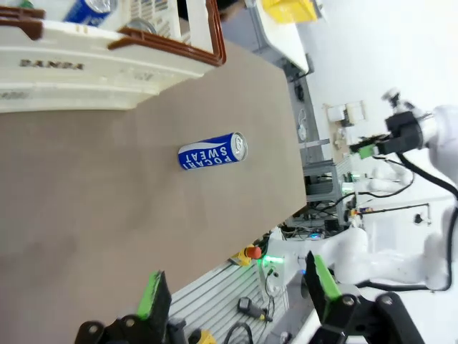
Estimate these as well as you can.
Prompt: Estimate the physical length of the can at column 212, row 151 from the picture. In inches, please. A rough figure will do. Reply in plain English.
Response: At full length, the can at column 212, row 151 measures close to 5in.

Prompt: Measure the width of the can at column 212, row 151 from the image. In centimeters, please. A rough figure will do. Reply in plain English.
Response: The width of the can at column 212, row 151 is 5cm.

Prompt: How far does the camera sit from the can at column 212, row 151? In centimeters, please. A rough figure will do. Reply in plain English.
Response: In this image, the depth of the can at column 212, row 151 is roughly 45cm.

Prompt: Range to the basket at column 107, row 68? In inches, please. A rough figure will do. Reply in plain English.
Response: The range from the camera to the basket at column 107, row 68 is 9in.

